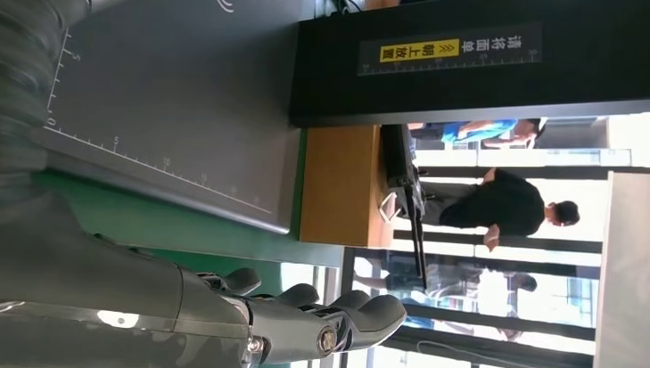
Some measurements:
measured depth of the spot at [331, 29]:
21.0in
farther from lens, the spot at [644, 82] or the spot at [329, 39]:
The spot at [329, 39]
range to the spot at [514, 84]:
17.1in
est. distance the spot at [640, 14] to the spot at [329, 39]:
13.2in
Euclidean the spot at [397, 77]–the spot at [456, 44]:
3.0in
